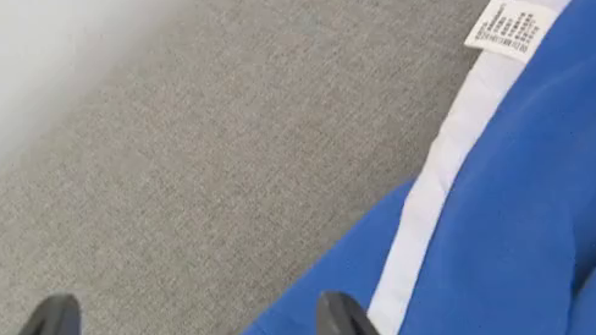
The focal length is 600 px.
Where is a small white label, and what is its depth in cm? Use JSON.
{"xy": [513, 23], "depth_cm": 24.4}
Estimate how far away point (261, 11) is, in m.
0.347
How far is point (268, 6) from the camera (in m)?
0.347
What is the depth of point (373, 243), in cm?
22.4
